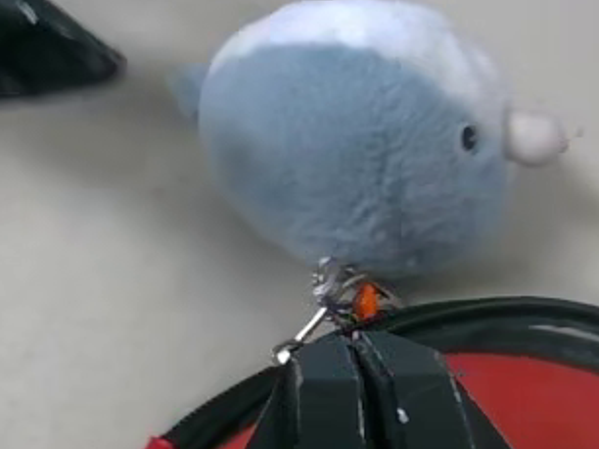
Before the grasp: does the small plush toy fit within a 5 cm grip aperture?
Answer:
no
